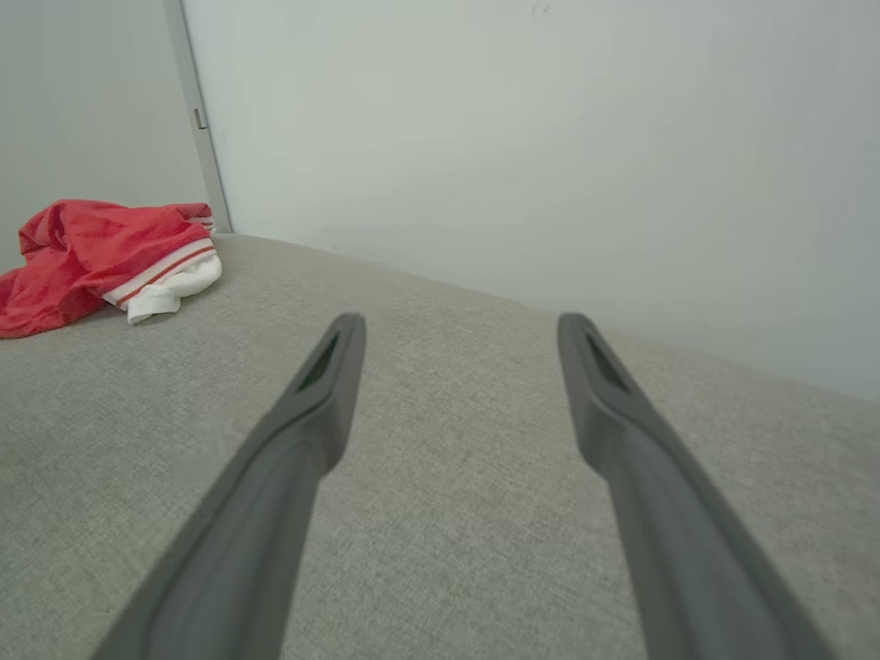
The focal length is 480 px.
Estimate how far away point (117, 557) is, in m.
0.200
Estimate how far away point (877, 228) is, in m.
0.415
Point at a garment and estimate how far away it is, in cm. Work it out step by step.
Position in the image: (112, 254)
Endpoints: (7, 272), (213, 247)
Apparent size = √((213 - 7)² + (272 - 247)²) = 208 px
Actual size ≈ 18.7 cm
Depth = focal length × actual size / apparent size = 480 × 18.7 / 208 = 43.2 cm
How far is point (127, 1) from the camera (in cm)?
73.5
